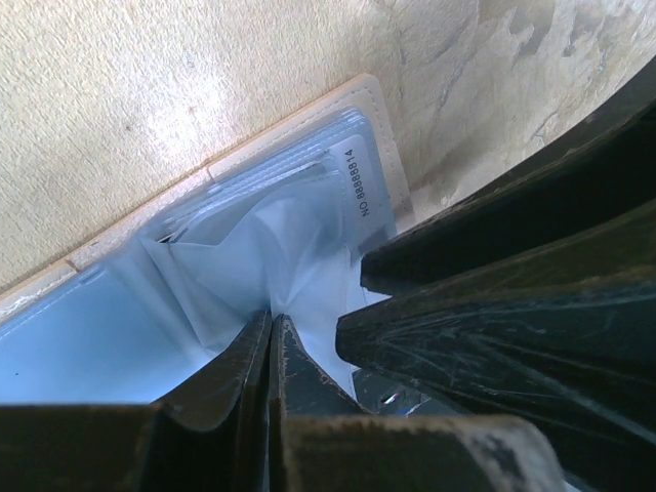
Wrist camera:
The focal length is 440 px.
what is distance of the rough beige worktop at <60, 101> to the camera
(Unit: mm) Just the number.

95

Point <246, 399> — depth? (Unit: mm) Just the number.

78

Measure point <343, 103> to the card holder at <38, 355>, straight line. (Unit: mm) Just the number.

113

